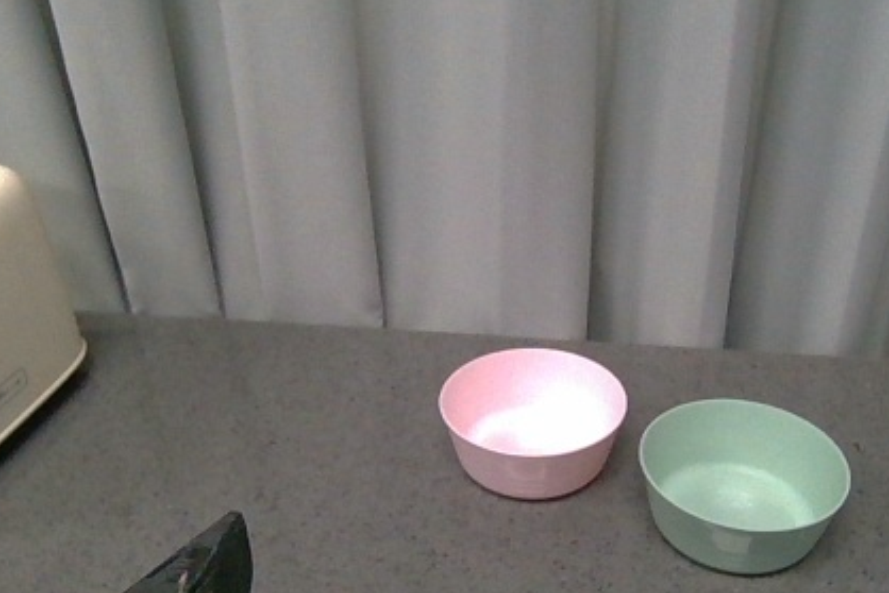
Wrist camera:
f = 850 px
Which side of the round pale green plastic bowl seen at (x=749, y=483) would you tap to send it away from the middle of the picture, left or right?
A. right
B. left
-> B. left
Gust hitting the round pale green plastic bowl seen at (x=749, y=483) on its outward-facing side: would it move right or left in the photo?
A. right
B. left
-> B. left
